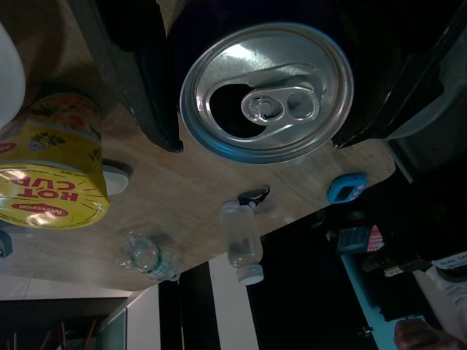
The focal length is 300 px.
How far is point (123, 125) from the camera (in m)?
0.32
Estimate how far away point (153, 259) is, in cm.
51.7
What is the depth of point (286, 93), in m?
0.08
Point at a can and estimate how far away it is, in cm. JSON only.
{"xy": [52, 182], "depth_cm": 21.0}
